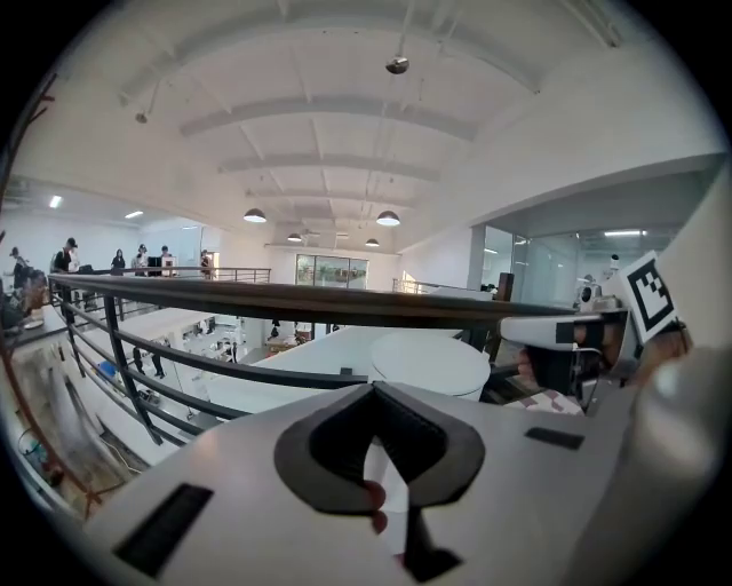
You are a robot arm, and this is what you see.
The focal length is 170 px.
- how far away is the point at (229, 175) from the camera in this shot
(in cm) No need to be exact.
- Around 320 centimetres.
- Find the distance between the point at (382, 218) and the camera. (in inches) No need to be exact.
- Somewhere near 136 inches.
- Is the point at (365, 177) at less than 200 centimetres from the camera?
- no
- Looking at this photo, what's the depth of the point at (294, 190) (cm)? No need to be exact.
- Depth: 446 centimetres.
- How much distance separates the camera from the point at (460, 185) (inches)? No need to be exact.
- The camera is 107 inches from the point at (460, 185).
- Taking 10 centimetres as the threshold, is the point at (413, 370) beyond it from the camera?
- yes
